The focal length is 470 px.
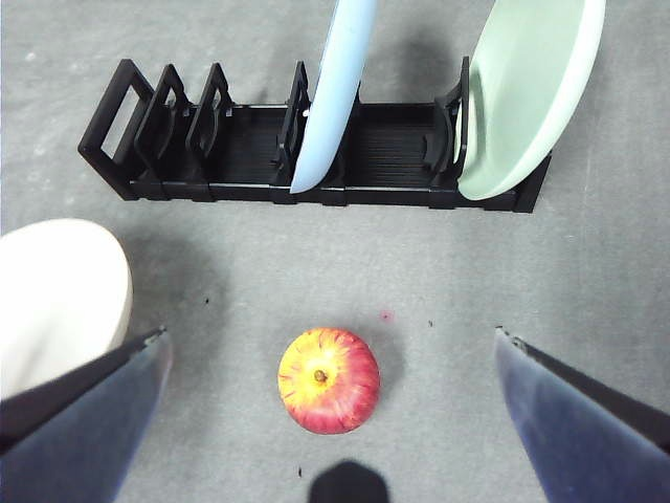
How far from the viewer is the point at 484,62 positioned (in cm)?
44.3

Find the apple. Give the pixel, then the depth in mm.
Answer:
(327, 380), 314 mm

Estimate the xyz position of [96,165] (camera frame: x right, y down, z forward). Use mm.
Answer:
(-226, -78, 436)

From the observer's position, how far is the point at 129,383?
4.05 inches

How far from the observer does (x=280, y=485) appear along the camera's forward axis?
13.45 inches

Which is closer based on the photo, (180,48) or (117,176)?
(117,176)

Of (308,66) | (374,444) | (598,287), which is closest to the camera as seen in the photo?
(374,444)

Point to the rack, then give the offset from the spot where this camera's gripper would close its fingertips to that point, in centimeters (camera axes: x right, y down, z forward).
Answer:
(252, 157), offset (-9.2, -12.0, 34.9)

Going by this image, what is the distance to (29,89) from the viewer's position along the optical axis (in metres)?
0.589

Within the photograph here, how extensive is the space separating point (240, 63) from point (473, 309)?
396 mm

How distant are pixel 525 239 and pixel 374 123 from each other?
0.624ft

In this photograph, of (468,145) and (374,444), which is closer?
(374,444)

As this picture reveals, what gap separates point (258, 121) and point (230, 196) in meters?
0.094

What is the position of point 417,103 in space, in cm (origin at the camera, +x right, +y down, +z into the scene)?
(7.3, -14.6, 47.0)

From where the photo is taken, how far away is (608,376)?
346mm

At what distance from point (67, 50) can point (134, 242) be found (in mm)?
335

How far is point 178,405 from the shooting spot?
0.379 metres

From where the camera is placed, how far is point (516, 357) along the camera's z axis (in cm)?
12.0

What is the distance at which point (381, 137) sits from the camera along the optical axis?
1.557 ft
